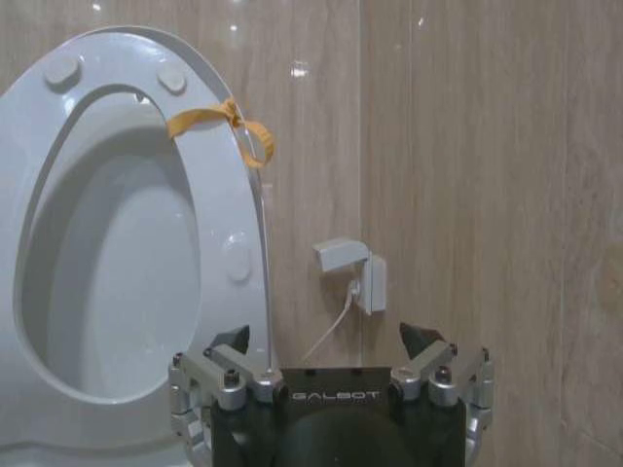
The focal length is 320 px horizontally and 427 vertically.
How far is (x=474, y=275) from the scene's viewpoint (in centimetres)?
48.8

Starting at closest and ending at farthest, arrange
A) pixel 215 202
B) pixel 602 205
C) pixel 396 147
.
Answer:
pixel 602 205 < pixel 215 202 < pixel 396 147

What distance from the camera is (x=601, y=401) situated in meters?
0.320

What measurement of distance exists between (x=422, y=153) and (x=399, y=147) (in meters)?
0.090

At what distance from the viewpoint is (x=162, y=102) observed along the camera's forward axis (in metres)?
0.420

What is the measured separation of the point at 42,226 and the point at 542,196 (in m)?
0.611

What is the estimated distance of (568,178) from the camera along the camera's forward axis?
346 mm

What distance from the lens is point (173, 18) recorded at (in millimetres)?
738

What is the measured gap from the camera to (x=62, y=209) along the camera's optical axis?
0.405 meters

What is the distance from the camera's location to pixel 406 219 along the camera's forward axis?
0.676 metres

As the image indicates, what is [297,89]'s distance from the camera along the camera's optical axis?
796 millimetres

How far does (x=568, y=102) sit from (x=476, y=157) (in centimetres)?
14.0

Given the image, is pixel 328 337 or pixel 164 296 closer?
pixel 164 296

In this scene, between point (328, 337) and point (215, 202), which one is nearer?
point (215, 202)

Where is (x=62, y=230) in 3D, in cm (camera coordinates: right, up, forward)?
(-33.4, 0.9, 40.8)

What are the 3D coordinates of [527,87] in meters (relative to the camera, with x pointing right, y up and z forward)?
(0.262, 0.142, 0.393)

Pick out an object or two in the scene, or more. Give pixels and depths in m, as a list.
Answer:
- wall socket [377,284]: 0.749 m
- upright lid [224,253]: 0.393 m

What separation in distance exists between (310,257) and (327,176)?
15.9cm
